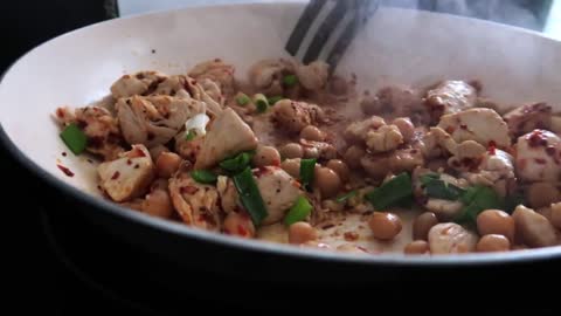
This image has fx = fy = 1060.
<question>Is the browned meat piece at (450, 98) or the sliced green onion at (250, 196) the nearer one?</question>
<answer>the sliced green onion</answer>
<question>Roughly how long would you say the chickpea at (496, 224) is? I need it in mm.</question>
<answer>roughly 12 mm</answer>
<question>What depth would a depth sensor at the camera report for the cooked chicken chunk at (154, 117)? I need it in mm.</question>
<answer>roughly 391 mm</answer>
